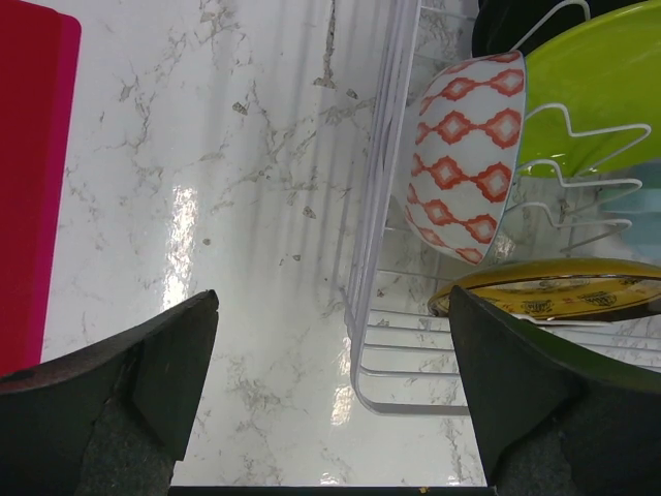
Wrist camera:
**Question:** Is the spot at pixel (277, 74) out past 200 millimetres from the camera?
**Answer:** yes

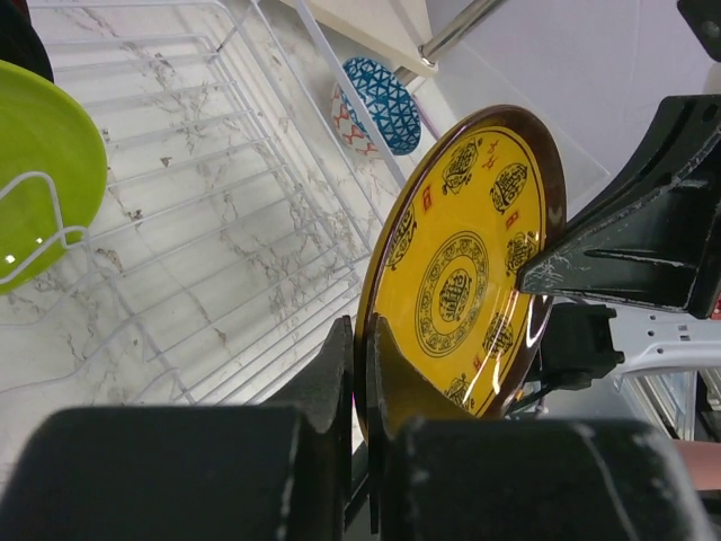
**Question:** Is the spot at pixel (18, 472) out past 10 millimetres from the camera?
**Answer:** yes

